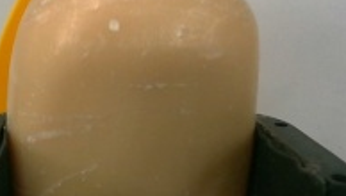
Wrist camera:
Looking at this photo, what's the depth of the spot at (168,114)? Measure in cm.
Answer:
Around 7.8 cm.
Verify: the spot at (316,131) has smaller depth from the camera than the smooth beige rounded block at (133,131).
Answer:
No
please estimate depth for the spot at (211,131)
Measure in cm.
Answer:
Around 8.3 cm.
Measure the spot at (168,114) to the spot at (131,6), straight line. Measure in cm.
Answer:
About 2.2 cm, straight-line.
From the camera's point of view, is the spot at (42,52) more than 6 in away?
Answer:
No
